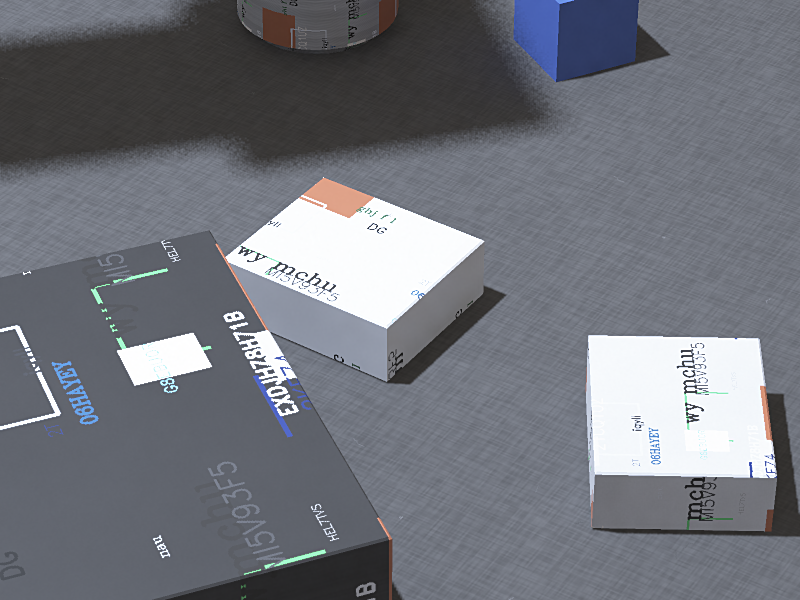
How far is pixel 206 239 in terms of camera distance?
1117 millimetres

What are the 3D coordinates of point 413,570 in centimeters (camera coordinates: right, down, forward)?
(0.5, 10.3, 105.4)

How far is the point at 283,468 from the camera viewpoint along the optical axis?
100.5 centimetres

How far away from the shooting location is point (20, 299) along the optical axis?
1.085m

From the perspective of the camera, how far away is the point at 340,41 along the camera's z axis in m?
1.337

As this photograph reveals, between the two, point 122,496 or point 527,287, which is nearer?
point 122,496

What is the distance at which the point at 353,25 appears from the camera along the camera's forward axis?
1.335m

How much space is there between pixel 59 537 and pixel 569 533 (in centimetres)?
20.8

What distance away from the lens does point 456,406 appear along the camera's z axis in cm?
113.2

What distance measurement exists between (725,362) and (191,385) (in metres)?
0.219

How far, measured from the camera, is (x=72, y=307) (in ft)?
3.546

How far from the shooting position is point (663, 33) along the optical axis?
1362 mm

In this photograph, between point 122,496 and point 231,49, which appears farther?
point 231,49

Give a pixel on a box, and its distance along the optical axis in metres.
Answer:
(358, 277), 1.153 metres

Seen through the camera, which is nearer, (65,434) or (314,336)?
(65,434)

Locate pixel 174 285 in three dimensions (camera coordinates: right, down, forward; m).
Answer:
(-0.089, -0.006, 1.093)

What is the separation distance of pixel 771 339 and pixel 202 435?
0.274 metres

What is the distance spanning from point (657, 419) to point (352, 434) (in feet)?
0.410
